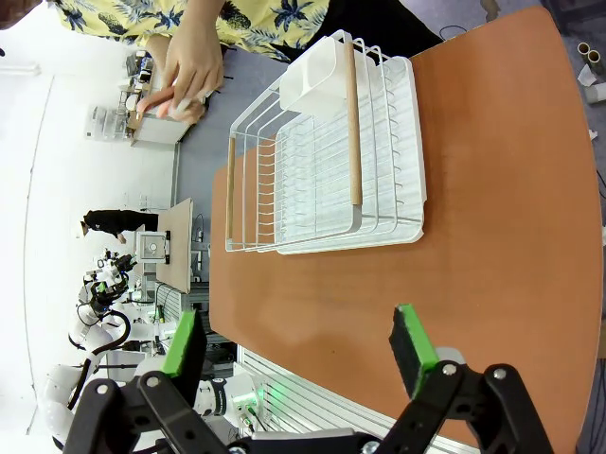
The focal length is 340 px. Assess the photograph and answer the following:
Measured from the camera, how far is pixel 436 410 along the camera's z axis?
0.080 metres

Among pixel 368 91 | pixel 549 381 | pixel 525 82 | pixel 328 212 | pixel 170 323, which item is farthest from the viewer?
pixel 170 323

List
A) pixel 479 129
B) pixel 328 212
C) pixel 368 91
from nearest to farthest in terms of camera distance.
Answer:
pixel 479 129, pixel 368 91, pixel 328 212

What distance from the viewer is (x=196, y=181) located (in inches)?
180.69

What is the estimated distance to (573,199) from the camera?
30.2 cm

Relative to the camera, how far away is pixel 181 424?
0.078 m

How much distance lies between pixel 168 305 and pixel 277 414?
1.706m

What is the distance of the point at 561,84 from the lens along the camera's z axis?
0.305 metres

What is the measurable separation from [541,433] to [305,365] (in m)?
0.683

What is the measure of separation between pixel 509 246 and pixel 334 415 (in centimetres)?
58.4

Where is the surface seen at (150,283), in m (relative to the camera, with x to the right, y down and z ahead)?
(-1.495, 0.485, 3.105)

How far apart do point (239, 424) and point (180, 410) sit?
1.077 m

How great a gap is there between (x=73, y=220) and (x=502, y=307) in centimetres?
543.6

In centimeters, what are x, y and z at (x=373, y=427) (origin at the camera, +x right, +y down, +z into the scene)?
(14.8, 40.9, 63.6)

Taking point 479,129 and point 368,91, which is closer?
point 479,129

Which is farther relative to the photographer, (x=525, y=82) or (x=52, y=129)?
(x=52, y=129)

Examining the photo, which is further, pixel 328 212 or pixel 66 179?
pixel 66 179

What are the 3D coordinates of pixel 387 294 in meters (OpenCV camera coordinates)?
(0.136, 0.098, 0.536)

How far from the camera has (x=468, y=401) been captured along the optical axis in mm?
89

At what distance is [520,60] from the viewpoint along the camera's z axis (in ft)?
1.152

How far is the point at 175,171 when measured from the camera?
211.18 inches

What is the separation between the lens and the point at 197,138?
15.702ft

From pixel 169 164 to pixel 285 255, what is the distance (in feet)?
16.668
